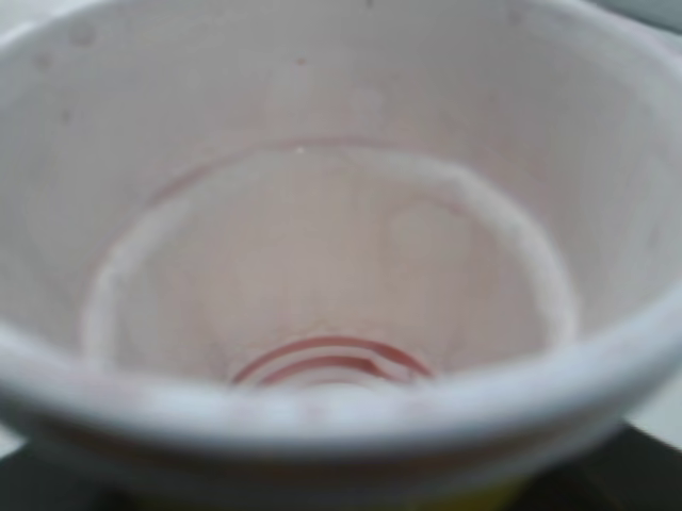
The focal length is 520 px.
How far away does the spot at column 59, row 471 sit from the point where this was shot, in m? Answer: 0.061
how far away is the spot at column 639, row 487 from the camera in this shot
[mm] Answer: 57
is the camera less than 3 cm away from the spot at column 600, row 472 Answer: no
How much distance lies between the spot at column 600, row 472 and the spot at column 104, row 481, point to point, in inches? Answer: 2.2
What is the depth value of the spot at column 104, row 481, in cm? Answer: 5.9
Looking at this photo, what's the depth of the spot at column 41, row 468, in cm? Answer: 6.2
